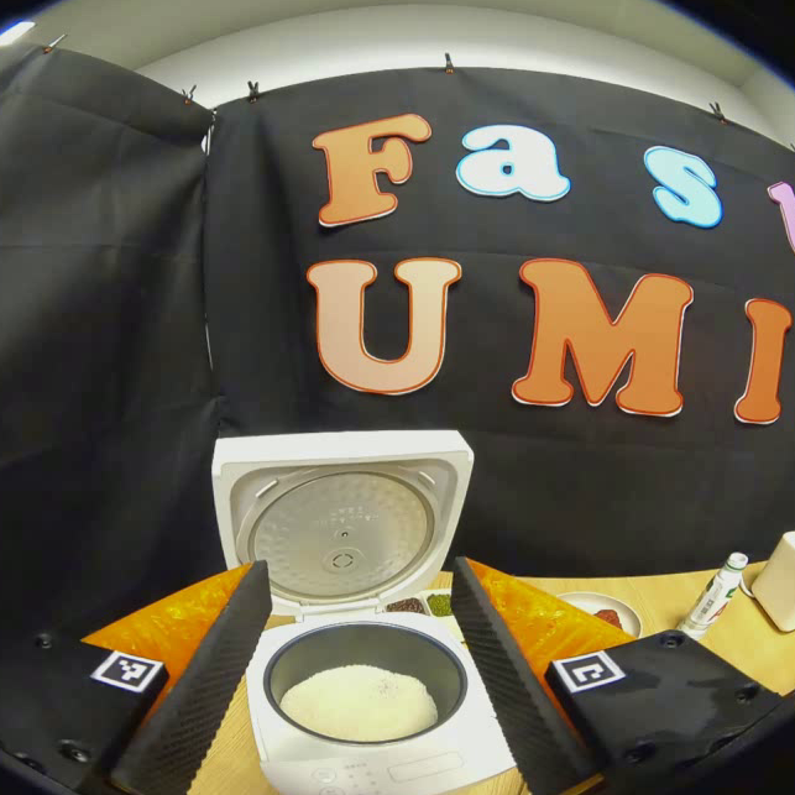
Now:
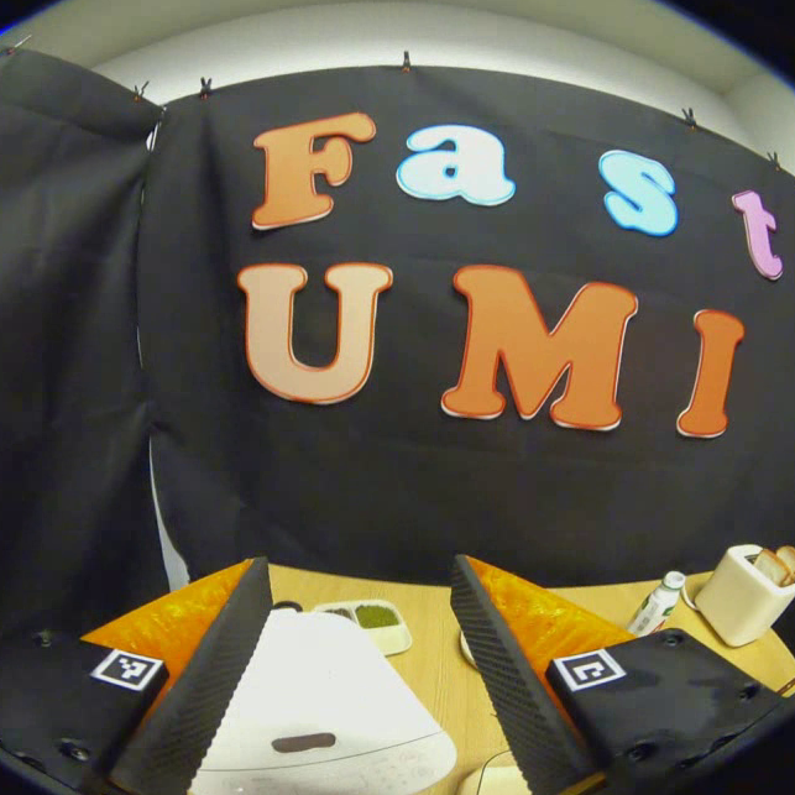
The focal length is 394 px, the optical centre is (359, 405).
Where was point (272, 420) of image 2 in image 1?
[343, 412]
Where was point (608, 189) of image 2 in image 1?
[656, 184]
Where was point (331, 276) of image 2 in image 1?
[401, 270]
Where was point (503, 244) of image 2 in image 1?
[564, 237]
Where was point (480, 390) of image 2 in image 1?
[549, 378]
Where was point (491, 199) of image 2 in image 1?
[548, 195]
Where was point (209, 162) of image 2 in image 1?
[267, 162]
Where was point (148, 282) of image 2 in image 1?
[216, 280]
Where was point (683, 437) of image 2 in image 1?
[740, 423]
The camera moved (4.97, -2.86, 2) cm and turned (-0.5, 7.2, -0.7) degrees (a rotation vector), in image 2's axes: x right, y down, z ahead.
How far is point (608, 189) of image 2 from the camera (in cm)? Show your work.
Same point in image 1: (656, 184)
Lens distortion: too large to triangulate
Depth by eye ≈ 57.0 cm
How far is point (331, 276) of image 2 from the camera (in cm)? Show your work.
Same point in image 1: (401, 270)
Lens distortion: too large to triangulate
Depth by eye ≈ 73.0 cm
